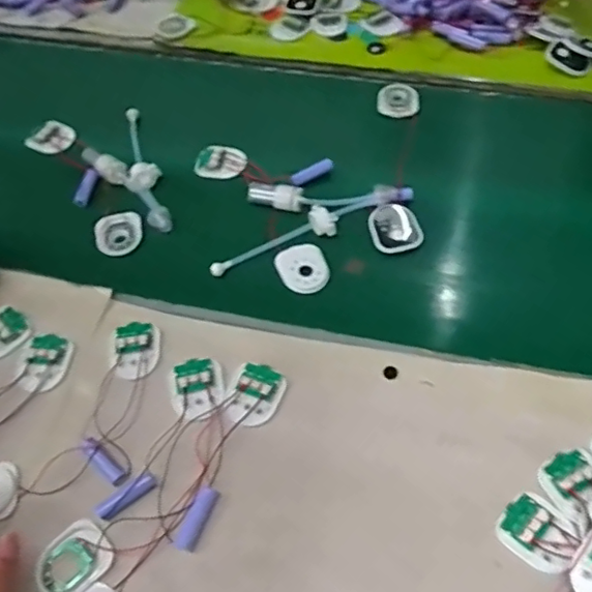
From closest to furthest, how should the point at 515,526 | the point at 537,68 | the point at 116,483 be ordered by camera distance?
the point at 515,526 → the point at 116,483 → the point at 537,68

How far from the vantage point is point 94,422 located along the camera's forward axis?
1.741 ft

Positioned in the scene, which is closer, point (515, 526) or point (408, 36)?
point (515, 526)

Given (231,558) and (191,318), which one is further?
(191,318)

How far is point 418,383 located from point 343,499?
0.404 ft

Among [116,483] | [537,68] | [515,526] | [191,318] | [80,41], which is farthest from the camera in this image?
[80,41]

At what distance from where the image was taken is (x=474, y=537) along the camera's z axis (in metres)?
0.47

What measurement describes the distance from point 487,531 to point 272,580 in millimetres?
173

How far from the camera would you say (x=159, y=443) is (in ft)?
1.69

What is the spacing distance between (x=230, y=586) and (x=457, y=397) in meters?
0.24

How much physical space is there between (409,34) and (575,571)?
28.41 inches

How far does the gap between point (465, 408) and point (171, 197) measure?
0.42 metres

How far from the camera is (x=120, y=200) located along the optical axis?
73.8 cm

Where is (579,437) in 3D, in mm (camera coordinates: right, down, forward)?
(235, 117, 495)

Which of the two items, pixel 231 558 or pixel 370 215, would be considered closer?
pixel 231 558

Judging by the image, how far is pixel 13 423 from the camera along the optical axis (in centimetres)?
55.2

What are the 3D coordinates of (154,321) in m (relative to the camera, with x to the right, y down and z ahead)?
(-0.143, 0.026, 0.602)

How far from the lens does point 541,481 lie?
481 mm

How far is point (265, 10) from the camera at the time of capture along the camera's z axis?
0.92 m

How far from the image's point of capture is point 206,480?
0.50m

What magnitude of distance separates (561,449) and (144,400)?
0.36m

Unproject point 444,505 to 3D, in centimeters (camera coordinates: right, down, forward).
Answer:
(12.0, 17.0, 48.3)

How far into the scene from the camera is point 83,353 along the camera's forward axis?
0.58 meters
